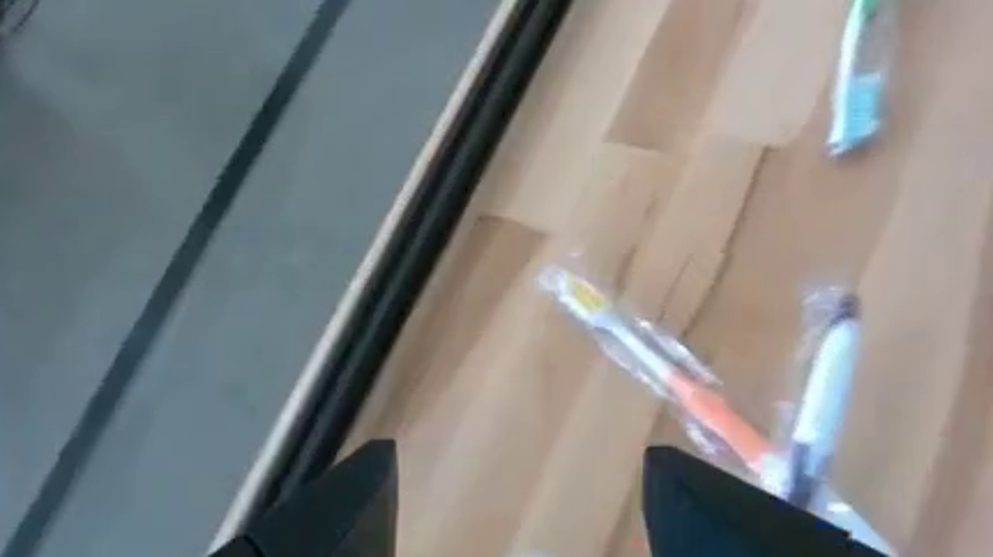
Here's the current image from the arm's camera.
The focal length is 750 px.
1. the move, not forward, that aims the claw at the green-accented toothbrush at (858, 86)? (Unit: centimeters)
Right 16.2 cm and up 5.1 cm
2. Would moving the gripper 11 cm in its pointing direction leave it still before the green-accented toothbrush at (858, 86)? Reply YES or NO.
YES
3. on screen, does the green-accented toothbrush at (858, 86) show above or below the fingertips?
Above
